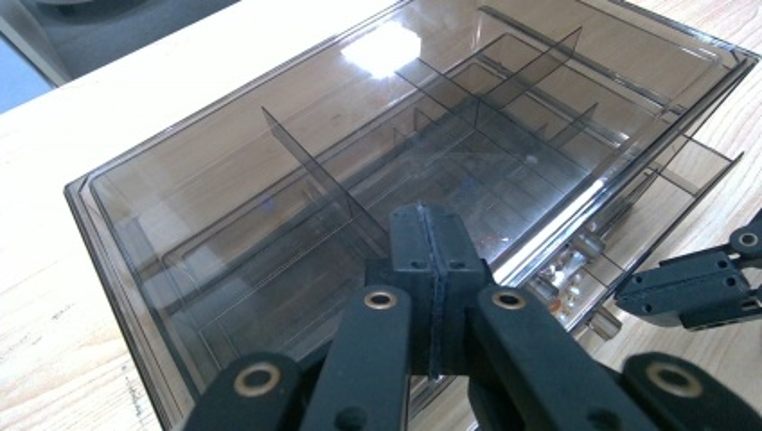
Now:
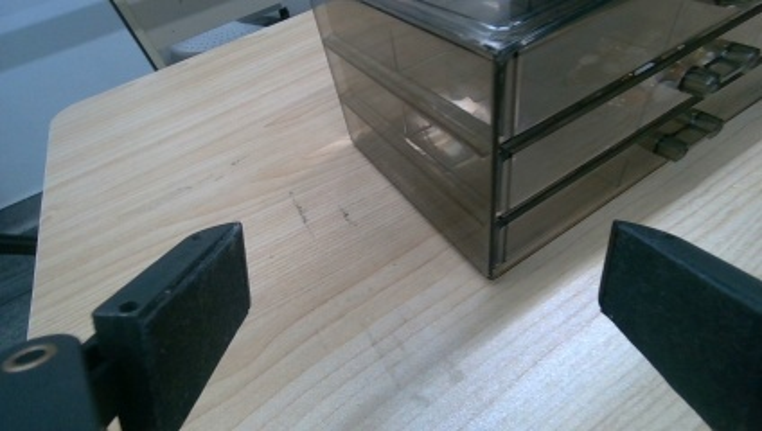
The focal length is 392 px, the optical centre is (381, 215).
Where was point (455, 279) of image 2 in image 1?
out of view
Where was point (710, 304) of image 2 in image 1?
on the gripper
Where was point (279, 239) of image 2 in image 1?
out of view
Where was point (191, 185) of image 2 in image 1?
[0, 354]
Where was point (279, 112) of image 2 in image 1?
hidden
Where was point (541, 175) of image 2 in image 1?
out of view
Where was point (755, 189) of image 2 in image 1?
hidden
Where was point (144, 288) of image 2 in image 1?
on the gripper
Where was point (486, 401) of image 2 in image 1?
out of view
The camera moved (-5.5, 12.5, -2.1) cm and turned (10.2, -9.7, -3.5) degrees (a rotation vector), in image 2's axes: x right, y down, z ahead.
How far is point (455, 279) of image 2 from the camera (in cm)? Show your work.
Match in image 1: out of view, so can't triangulate
Estimated depth ~ 17.5 cm
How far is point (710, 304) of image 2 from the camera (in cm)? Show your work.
Match in image 1: it moves with the camera, so can't triangulate
Estimated depth ~ 6.5 cm
